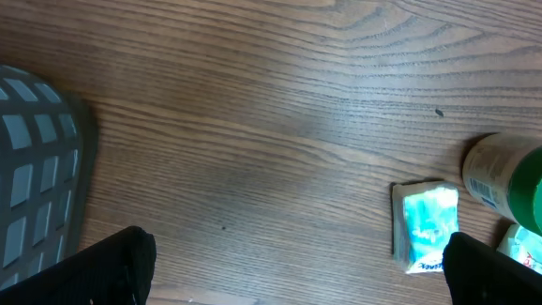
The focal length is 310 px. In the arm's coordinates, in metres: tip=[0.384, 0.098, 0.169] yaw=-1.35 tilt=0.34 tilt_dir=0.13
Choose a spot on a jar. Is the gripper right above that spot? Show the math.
Jar: pixel (528, 175)
Going straight down, the gripper lands at: (289, 152)
Error right in the picture: about 0.159 m
Error up in the picture: about -0.001 m
Picture right, in the arm's axes = (cos(yaw), sin(yaw)) = (cos(-1.35), sin(-1.35)) = (0.219, -0.976)
Picture up, in the arm's axes = (-sin(yaw), cos(yaw)) = (0.976, 0.219)
Move = error right * picture right + error up * picture up = 0.159 * (0.219, -0.976) + (-0.001) * (0.976, 0.219) = (0.034, -0.155) m
New position = tip + move = (0.384, 0.098) + (0.034, -0.155) = (0.418, -0.057) m
Length of the move = sqrt(0.034^2 + (-0.155)^2) = 0.159 m
Lined up (within 0.02 m)? 0.159 >= 0.02, so no
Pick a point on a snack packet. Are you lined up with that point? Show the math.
Snack packet: pixel (424, 201)
Going straight down, the gripper lands at: (289, 152)
Error right in the picture: about 0.111 m
Error up in the picture: about -0.035 m
Picture right, in the arm's axes = (cos(yaw), sin(yaw)) = (cos(-1.35), sin(-1.35)) = (0.219, -0.976)
Picture up, in the arm's axes = (-sin(yaw), cos(yaw)) = (0.976, 0.219)
Move = error right * picture right + error up * picture up = 0.111 * (0.219, -0.976) + (-0.035) * (0.976, 0.219) = (-0.010, -0.116) m
New position = tip + move = (0.384, 0.098) + (-0.010, -0.116) = (0.374, -0.018) m
Length of the move = sqrt((-0.010)^2 + (-0.116)^2) = 0.116 m
Lined up (within 0.02 m)? 0.116 >= 0.02, so no
